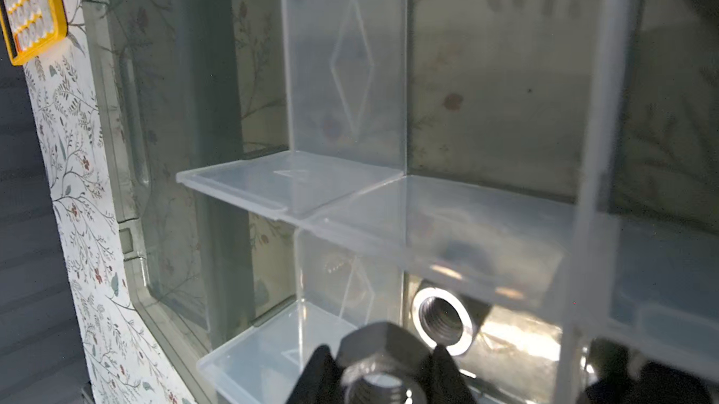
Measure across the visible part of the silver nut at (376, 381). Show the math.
Real size: about 1.9 cm
Edge pixels: (340, 380), (422, 384)
Apparent size = sqrt((422 - 340)^2 + (384 - 380)^2) = 82 px
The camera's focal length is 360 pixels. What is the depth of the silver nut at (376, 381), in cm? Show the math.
Depth = focal length * real size / apparent size = 360 * 1.9 / 82 = 8.3 cm
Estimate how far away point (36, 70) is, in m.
0.404
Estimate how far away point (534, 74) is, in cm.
10.6
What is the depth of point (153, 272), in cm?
30.3
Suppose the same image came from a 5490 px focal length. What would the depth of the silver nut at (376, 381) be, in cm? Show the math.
Depth = focal length * real size / apparent size = 5490 * 1.9 / 82 = 127.2 cm
